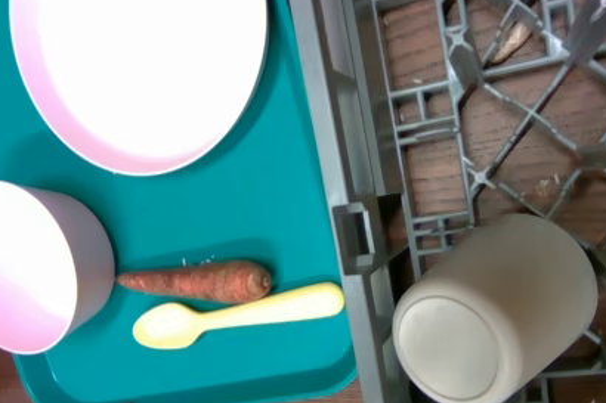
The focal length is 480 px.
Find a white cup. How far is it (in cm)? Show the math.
Position in the image: (494, 310)
Edges: (446, 259), (544, 367)
Apparent size = √((544 − 446)² + (367 − 259)²) = 146 px
Real size ≈ 5.7 cm
Depth = focal length × real size / apparent size = 480 × 5.7 / 146 = 18.7 cm
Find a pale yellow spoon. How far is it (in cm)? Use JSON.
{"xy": [169, 328], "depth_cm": 33.5}
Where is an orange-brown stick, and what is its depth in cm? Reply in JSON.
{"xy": [235, 281], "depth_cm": 30.0}
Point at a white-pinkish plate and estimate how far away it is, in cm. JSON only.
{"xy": [139, 62], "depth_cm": 31.5}
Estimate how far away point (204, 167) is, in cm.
31.9
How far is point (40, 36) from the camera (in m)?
0.32
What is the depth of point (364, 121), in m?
0.23
